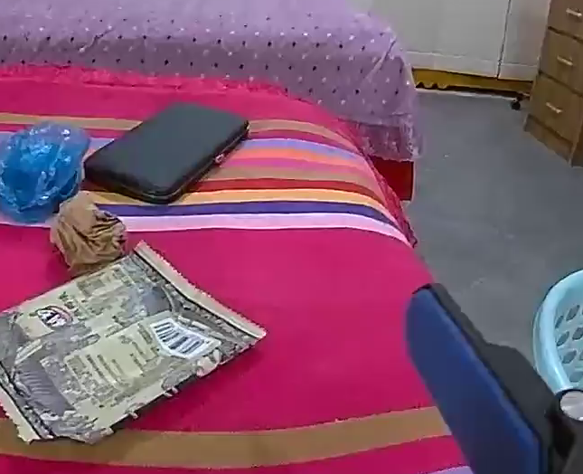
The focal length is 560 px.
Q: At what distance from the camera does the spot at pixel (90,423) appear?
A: 0.213m.
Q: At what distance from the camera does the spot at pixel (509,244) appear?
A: 1.468m.
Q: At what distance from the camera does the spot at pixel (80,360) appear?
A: 0.241m.
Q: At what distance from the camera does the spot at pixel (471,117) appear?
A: 2.407m.
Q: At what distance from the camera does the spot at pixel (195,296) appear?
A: 0.296m.
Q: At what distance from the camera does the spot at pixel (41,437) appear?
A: 0.201m.
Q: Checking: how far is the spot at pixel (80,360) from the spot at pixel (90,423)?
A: 0.038m.
